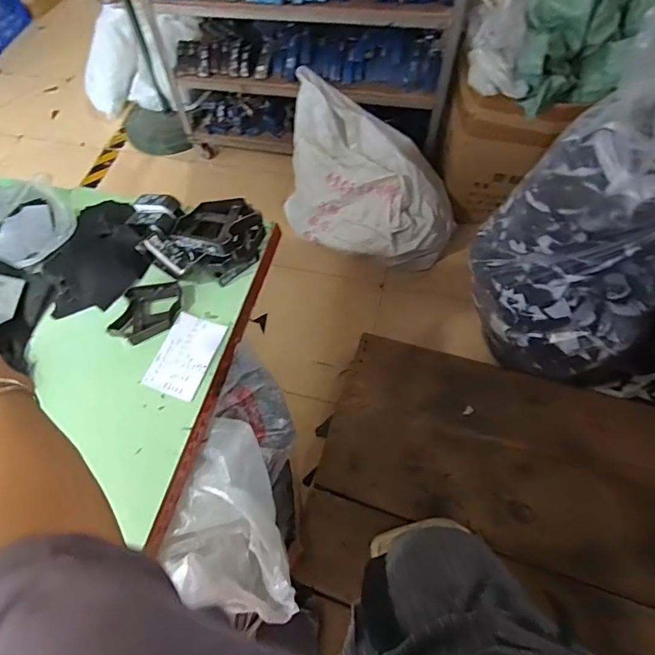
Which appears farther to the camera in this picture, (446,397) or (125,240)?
(446,397)

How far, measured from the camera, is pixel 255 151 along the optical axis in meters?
2.007

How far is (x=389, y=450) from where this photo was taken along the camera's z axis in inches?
54.29

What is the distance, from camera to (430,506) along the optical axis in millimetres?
1323

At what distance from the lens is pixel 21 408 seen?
1.221 feet

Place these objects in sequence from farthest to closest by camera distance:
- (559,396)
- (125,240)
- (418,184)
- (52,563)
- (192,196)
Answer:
(192,196) → (418,184) → (559,396) → (125,240) → (52,563)

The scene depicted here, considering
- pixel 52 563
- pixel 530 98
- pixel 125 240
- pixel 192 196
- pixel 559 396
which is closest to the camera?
pixel 52 563

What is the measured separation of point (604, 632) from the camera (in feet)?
3.749

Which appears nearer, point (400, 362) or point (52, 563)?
point (52, 563)

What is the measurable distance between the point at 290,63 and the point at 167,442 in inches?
57.25

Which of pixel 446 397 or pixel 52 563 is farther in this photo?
pixel 446 397

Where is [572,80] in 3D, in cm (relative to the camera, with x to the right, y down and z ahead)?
(66.4, -67.7, 127.6)

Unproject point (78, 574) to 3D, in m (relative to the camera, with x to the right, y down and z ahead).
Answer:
(-0.137, 0.134, 0.249)

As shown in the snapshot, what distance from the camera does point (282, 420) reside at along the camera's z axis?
955 millimetres

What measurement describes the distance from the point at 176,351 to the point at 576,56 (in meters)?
1.334

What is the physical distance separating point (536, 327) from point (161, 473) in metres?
1.034

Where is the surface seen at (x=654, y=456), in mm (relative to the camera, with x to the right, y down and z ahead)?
(862, 339, 1338)

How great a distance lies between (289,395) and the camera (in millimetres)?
1521

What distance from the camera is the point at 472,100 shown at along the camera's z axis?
143.2 cm

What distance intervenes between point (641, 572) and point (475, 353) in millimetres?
785

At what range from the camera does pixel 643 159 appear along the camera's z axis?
0.869 m

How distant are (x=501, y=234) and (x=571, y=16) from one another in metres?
0.568

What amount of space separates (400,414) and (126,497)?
86.8cm
